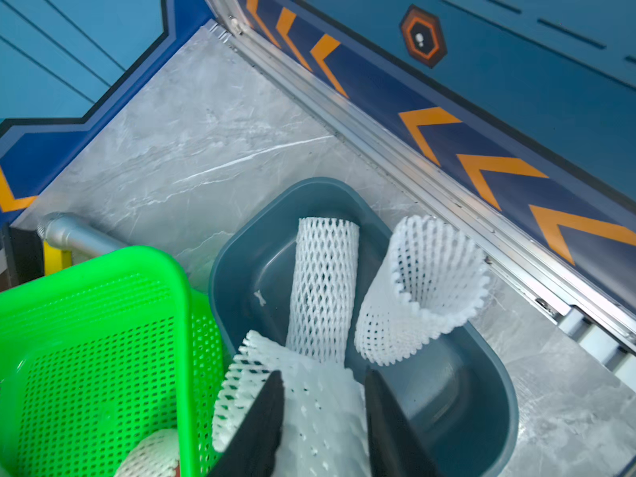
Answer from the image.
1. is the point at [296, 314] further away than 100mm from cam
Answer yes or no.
Yes.
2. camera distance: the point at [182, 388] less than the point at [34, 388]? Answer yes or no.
Yes.
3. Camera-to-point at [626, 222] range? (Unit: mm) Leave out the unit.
183
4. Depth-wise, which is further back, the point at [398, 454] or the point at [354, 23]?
point at [354, 23]
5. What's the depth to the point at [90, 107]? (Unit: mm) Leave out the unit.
458
